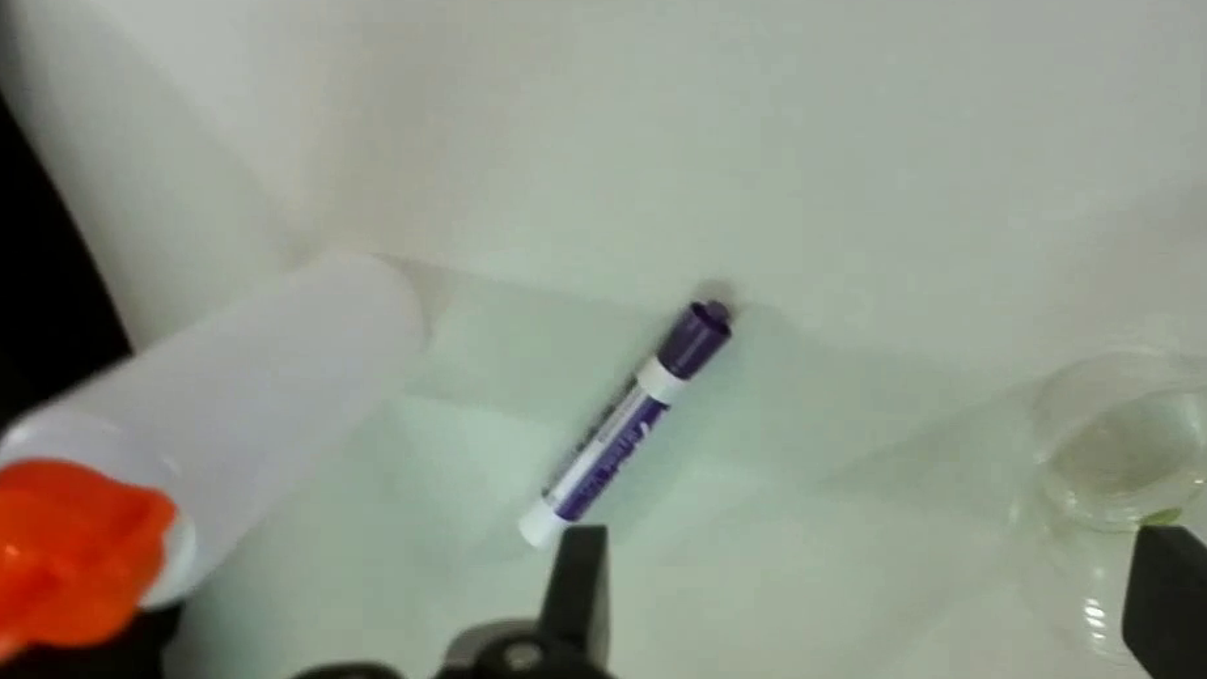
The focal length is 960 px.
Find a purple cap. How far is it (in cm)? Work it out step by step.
Pixel: (697, 335)
Edge pixels: (665, 368), (724, 305)
Size in pixels = sqrt((724 - 665)^2 + (368 - 305)^2) = 86 px
Real size: about 3.0 cm
Distance from the camera = focal length * real size / size in pixels = 960 * 3.0 / 86 = 33.5 cm
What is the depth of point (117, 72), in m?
0.330
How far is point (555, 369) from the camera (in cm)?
36.5
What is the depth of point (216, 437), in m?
0.229
